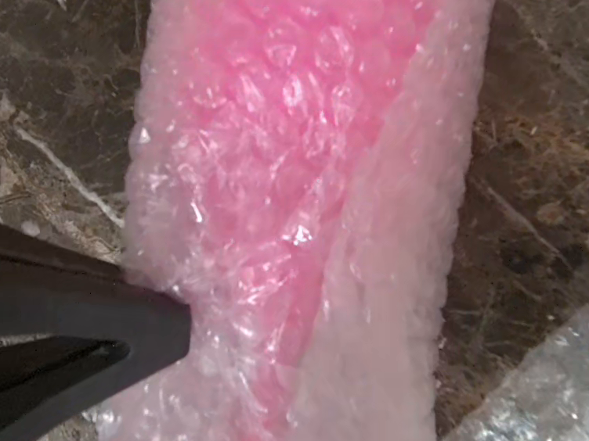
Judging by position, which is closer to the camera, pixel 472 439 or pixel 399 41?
pixel 399 41

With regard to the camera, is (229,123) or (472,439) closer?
(229,123)

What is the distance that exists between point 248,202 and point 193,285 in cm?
2.4

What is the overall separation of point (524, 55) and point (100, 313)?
0.160 m

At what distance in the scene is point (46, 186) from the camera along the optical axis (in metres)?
0.253

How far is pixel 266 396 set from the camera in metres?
0.133

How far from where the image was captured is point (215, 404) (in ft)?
0.446

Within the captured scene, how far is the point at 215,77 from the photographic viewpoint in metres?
0.133

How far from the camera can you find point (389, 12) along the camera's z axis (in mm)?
133

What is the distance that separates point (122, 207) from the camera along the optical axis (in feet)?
0.779

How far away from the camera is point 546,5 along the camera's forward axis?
183 millimetres

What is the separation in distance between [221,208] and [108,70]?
14.6cm

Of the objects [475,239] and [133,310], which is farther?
[475,239]

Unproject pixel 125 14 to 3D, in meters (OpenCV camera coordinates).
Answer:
(-0.077, -0.089, 0.246)

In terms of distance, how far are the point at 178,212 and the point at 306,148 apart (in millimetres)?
35

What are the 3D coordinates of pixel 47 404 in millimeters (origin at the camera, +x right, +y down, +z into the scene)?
(-57, 40, 127)

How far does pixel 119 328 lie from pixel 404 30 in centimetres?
9.8

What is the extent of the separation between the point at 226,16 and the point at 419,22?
0.163ft

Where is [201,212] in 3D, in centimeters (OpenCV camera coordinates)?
(-2.3, -0.2, 13.4)

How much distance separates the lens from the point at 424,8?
0.136 m

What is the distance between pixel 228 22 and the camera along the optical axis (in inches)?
5.23
